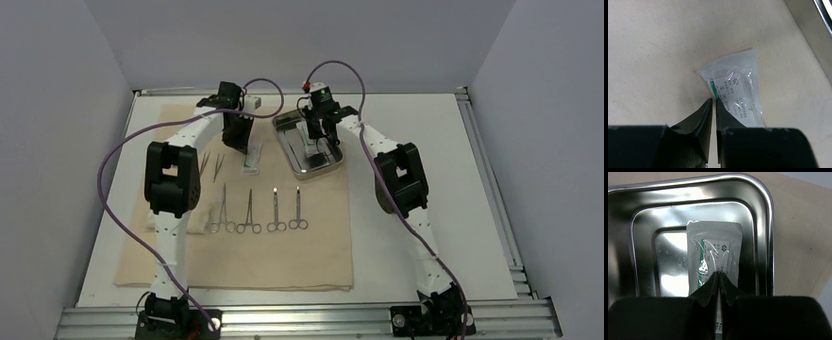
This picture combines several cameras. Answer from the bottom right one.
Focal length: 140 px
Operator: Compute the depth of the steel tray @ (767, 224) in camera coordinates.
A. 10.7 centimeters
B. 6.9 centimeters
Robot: A
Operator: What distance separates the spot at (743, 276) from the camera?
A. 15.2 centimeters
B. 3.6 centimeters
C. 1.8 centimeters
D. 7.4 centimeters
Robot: A
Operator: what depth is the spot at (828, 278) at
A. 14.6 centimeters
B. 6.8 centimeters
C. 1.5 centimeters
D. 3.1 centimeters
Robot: A
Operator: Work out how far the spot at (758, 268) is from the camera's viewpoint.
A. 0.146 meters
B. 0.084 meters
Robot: A
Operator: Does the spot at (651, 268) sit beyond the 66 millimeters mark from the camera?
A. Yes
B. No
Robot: A
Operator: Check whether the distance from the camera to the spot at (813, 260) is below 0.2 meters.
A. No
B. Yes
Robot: B
